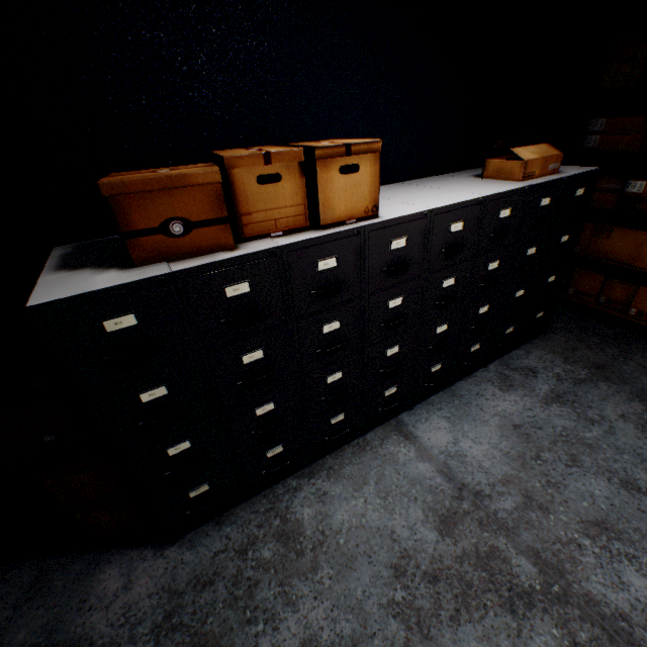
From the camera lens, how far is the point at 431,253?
168 centimetres

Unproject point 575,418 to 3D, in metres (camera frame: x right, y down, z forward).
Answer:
(1.62, 0.61, 2.08)

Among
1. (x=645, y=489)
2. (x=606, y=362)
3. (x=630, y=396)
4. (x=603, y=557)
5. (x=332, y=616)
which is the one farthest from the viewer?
(x=606, y=362)

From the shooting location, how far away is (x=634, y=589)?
1.34 metres

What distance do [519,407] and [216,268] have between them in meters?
2.13

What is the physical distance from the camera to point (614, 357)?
8.36 feet

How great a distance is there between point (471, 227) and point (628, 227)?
1924mm

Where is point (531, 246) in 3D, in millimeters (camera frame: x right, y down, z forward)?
(1378, -513, 2146)

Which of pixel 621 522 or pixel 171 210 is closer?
pixel 171 210

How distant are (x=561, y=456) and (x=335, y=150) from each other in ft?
6.72

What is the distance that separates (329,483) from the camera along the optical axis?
5.97 ft

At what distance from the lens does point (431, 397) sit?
7.60ft

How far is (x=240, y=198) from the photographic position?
1206 mm

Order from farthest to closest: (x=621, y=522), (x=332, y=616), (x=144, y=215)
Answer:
(x=621, y=522), (x=332, y=616), (x=144, y=215)

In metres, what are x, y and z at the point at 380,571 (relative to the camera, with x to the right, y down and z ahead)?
(0.26, 1.11, 1.45)

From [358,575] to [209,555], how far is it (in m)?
0.71

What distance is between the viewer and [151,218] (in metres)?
1.08

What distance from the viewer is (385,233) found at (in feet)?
4.80

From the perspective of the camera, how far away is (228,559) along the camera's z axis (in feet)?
5.02

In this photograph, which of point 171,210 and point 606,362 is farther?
point 606,362

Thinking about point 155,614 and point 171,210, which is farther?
point 155,614

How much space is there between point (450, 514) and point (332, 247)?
1448mm

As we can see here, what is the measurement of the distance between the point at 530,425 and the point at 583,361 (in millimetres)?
929
